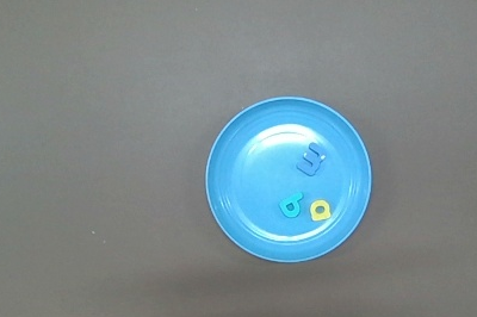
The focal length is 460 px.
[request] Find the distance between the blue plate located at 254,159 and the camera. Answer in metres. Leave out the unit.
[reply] 0.565
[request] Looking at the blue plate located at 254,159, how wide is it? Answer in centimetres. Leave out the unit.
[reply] 19.7
